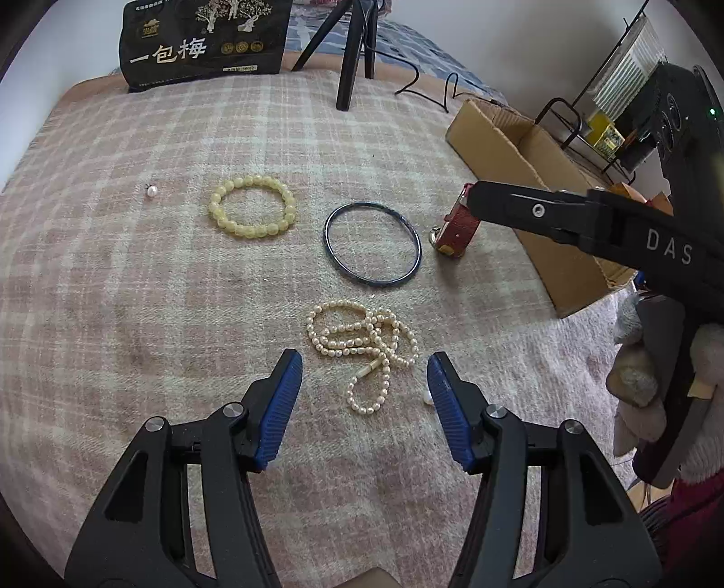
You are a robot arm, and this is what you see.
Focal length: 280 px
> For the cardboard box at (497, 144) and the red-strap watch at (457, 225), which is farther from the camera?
cardboard box
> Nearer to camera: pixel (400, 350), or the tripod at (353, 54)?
pixel (400, 350)
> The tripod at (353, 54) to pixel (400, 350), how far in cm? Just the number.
32.0
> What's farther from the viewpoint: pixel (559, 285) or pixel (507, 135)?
pixel (507, 135)
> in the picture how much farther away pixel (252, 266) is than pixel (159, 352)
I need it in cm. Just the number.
4.0
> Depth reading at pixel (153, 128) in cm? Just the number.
18.8
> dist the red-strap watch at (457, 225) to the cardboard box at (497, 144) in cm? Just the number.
13.8
